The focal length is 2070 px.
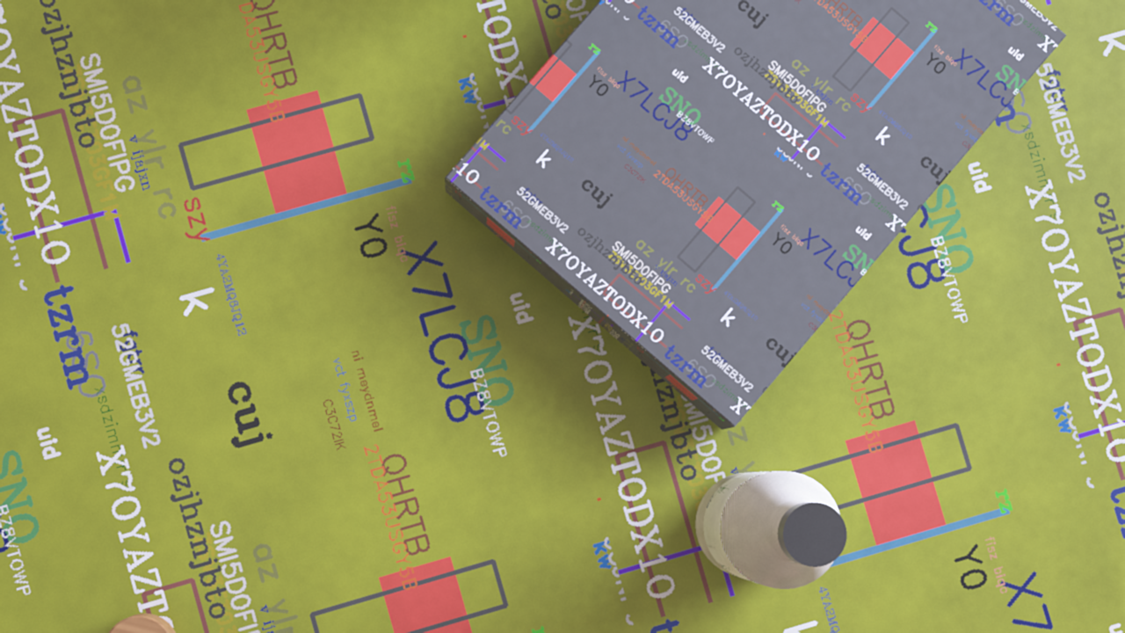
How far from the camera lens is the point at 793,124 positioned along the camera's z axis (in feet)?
3.797

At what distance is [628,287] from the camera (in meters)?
1.146

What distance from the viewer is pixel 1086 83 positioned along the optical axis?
122.7cm

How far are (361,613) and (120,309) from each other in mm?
222

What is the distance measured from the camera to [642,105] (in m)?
1.154

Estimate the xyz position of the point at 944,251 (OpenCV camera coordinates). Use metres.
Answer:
(0.224, -0.038, 1.215)

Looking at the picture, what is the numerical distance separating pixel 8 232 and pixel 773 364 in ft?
1.455

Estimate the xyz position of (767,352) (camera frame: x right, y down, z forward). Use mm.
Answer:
(114, 20, 1147)

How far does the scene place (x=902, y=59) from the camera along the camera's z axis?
45.80 inches

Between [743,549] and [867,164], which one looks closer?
[743,549]

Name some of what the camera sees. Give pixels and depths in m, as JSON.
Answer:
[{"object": "box", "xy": [738, 164], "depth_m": 1.154}]

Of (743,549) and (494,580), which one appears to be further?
(494,580)

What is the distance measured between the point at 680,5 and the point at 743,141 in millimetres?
84

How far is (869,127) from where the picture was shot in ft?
3.804

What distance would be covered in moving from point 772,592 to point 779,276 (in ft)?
0.611

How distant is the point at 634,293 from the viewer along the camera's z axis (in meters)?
1.146

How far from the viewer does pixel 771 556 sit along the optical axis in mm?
1022
